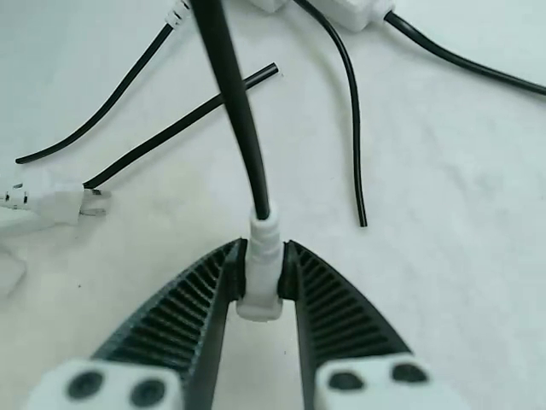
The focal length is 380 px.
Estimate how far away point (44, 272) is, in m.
0.22
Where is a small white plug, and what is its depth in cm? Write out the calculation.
Location: (260, 286)
Edges: (245, 258), (282, 264)
Apparent size = √((282 - 245)² + (264 - 258)²) = 37 px
True size ≈ 1.2 cm
Distance from the camera = focal length · true size / apparent size = 380 · 1.2 / 37 = 12.3 cm
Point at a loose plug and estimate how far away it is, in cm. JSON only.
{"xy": [54, 204], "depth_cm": 20.4}
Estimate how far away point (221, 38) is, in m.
0.07
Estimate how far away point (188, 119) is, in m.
0.21
